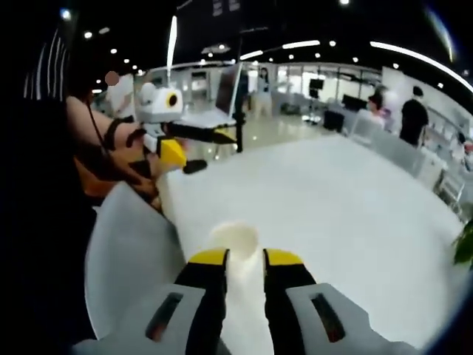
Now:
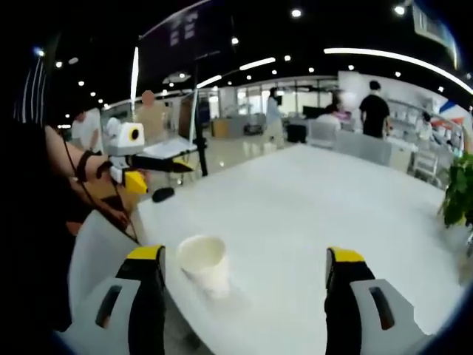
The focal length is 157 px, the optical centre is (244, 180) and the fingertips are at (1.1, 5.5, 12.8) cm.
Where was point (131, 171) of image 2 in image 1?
[168, 140]
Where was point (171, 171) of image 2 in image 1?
[212, 142]
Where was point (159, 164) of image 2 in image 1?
[198, 134]
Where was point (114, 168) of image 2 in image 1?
[148, 136]
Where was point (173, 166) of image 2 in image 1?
[214, 136]
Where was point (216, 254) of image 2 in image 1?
[250, 243]
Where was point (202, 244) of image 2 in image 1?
[238, 231]
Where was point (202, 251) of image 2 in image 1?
[236, 238]
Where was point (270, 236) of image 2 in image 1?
[299, 228]
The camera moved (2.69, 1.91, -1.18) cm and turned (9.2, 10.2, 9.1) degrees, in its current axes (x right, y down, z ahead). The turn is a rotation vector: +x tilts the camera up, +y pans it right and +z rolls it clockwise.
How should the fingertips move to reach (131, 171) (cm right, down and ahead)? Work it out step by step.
Match in image 1: (168, 140)
Lens distortion: too large to triangulate
Depth ≈ 19.2 cm
Right of the camera ≈ -16.9 cm
Down from the camera ≈ -1.3 cm
Offset = (right, down, depth) − fingertips = (-16.9, -1.3, 19.2) − (1.1, 5.5, 12.8) = (-18.0, -6.8, 6.4) cm
If I closed now, would that point be between the fingertips? no
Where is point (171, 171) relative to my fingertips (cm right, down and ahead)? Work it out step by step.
Match in image 1: (212, 142)
Lens distortion: small
Without the rotation = (212, 142) rotated by (-9.2, -10.2, -9.1) degrees = (179, 174)
Shift in x = 179 − 171 = 8 px, too small to triangulate
Depth ≈ 29.6 cm
Right of the camera ≈ -14.7 cm
Down from the camera ≈ -1.9 cm
Offset = (right, down, depth) − fingertips = (-14.7, -1.9, 29.6) − (1.1, 5.5, 12.8) = (-15.8, -7.4, 16.8) cm
If I closed now, would that point be between the fingertips? no
